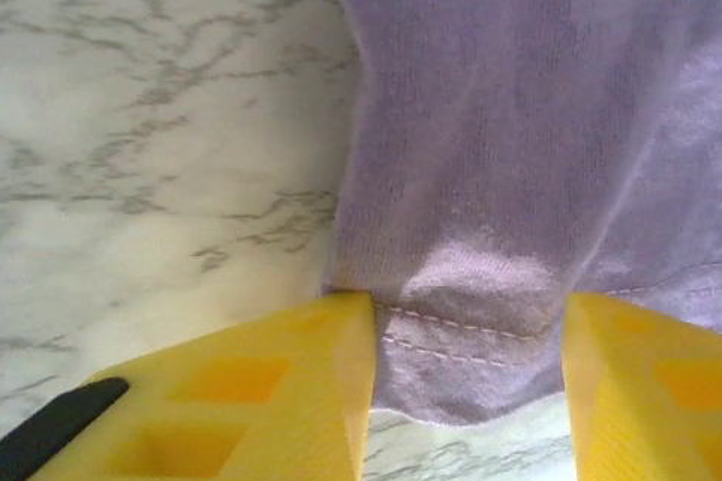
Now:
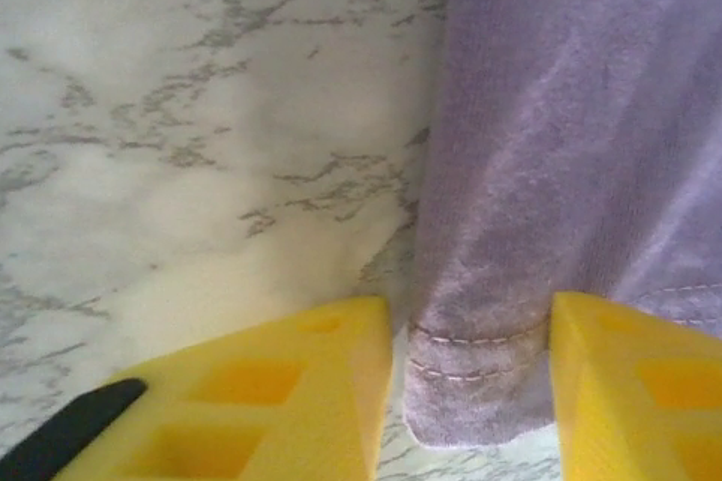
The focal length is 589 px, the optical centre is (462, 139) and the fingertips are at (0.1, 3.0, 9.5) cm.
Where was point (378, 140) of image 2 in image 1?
[320, 176]
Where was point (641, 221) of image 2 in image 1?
[581, 239]
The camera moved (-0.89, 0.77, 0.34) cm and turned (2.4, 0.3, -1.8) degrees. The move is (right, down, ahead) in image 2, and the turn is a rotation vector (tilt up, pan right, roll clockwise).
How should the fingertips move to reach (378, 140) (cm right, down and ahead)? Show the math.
Match in image 1: (320, 176)
Lens distortion: small
Corrected for the turn = (320, 176) rotated by (-2.4, -0.3, 1.8) degrees = (315, 196)
Parallax in x = 315 - 378 = -63 px
Pixels from centre = 315 - 462 = -147 px
Depth = (focal length × move right - pixels from centre × move ahead) / parallax = (589 × (-0.89) - (-147) × 0.34) / (-63) = (-524.21 - (-49.98)) / (-63) = -474.23 / (-63) = 7.5 cm
Right of the camera = (x - centre x) × depth / focal length = (378 - 462) × 7.5 / 589 = -1.1 cm
Down from the camera = (y - centre y) × depth / focal length = (140 - 139) × 7.5 / 589 = 0.0 cm
Offset = (right, down, depth) - fingertips = (-1.1, 0.0, 7.5) - (0.1, 3.0, 9.5) = (-1.2, -3.0, -2.0) cm
Between the fingers? no
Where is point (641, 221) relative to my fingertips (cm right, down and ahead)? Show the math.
Match in image 1: (581, 239)
Lens distortion: small
Corrected for the turn = (581, 239) rotated by (-2.4, -0.3, 1.8) degrees = (575, 268)
Parallax in x = 575 - 641 = -66 px
Pixels from centre = 575 - 462 = 113 px
Depth = (focal length × move right - pixels from centre × move ahead) / parallax = (589 × (-0.89) - 113 × 0.34) / (-66) = (-524.21 - 38.42) / (-66) = -562.63 / (-66) = 8.5 cm
Right of the camera = (x - centre x) × depth / focal length = (641 - 462) × 8.5 / 589 = 2.6 cm
Down from the camera = (y - centre y) × depth / focal length = (221 - 139) × 8.5 / 589 = 1.2 cm
Offset = (right, down, depth) - fingertips = (2.6, 1.2, 8.5) - (0.1, 3.0, 9.5) = (2.5, -1.8, -1.0) cm
Between the fingers? no
